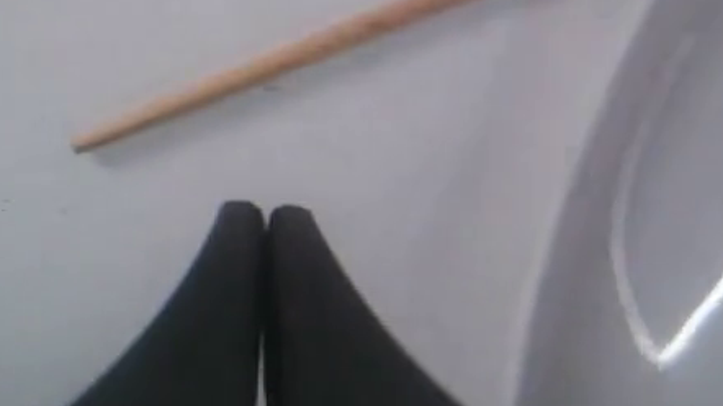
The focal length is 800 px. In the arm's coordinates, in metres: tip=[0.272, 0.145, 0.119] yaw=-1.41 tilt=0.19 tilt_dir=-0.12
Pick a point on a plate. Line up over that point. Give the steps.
Plate: pixel (718, 220)
Going straight down, the gripper lands at: (246, 126)
Gap right in the picture ≈ 0.143 m
Gap up in the picture ≈ -0.027 m
Picture right, in the arm's axes = (cos(yaw), sin(yaw)) = (cos(-1.41), sin(-1.41)) = (0.160, -0.987)
Picture up, in the arm's axes = (-sin(yaw), cos(yaw)) = (0.987, 0.160)
Move = gap right * picture right + gap up * picture up = 0.143 * (0.160, -0.987) + (-0.027) * (0.987, 0.160) = (-0.004, -0.145) m
New position = tip + move = (0.272, 0.145) + (-0.004, -0.145) = (0.268, 0.000) m
Distance to move = sqrt((-0.004)^2 + (-0.145)^2) = 0.145 m
Lined up before moving (within 0.02 m)? 0.145 >= 0.02, so no
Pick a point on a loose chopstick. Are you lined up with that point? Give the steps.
Loose chopstick: pixel (383, 22)
Going straight down, the gripper lands at: (246, 126)
Gap right in the picture ≈ 0.039 m
Gap up in the picture ≈ 0.030 m
Picture right, in the arm's axes = (cos(yaw), sin(yaw)) = (cos(-1.41), sin(-1.41)) = (0.160, -0.987)
Picture up, in the arm's axes = (-sin(yaw), cos(yaw)) = (0.987, 0.160)
Move = gap right * picture right + gap up * picture up = 0.039 * (0.160, -0.987) + 0.030 * (0.987, 0.160) = (0.036, -0.034) m
New position = tip + move = (0.272, 0.145) + (0.036, -0.034) = (0.308, 0.111) m
Distance to move = sqrt(0.036^2 + (-0.034)^2) = 0.050 m
Lined up (within 0.02 m)? 0.050 >= 0.02, so no
